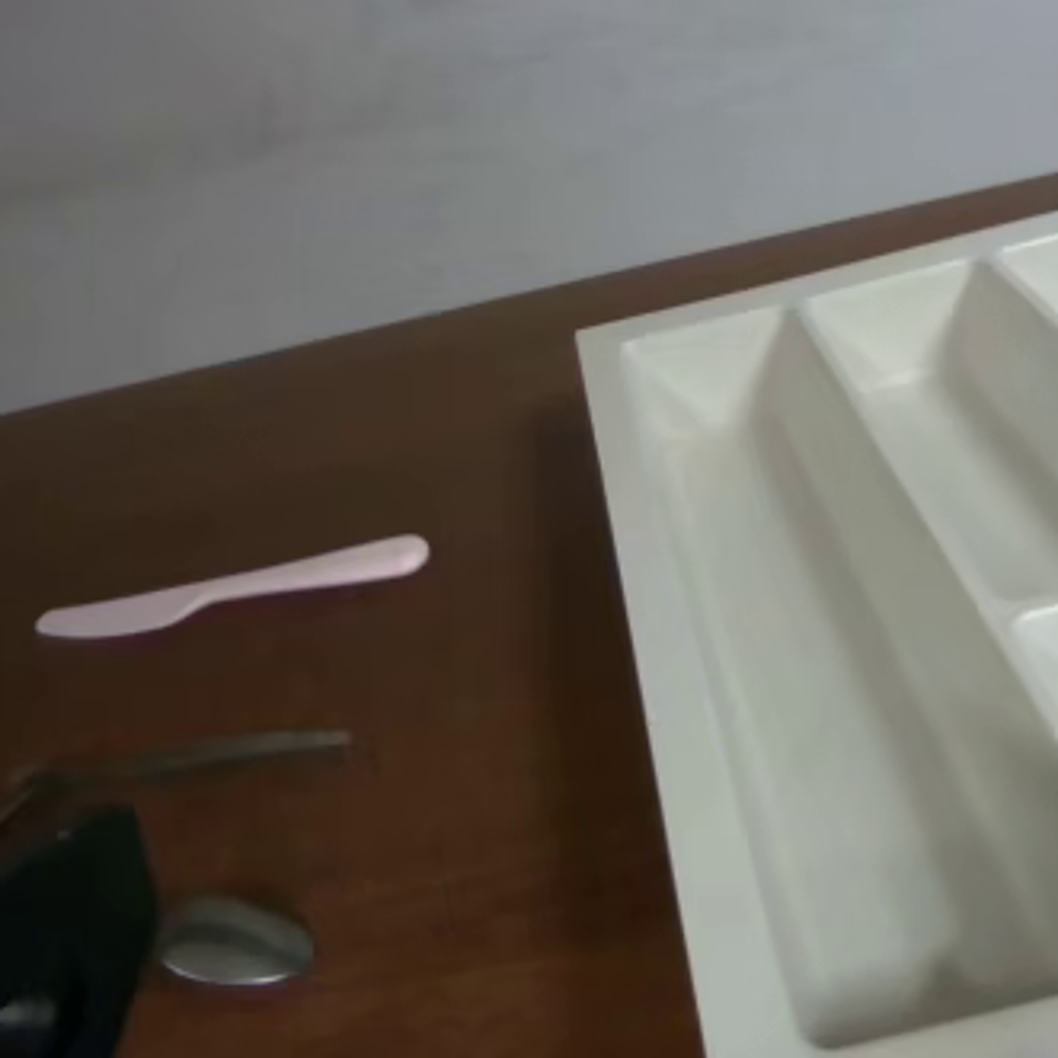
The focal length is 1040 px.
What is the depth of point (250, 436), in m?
0.54
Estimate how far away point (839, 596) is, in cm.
35.5
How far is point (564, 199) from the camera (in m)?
0.58
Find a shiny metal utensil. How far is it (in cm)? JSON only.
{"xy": [238, 944], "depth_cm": 28.0}
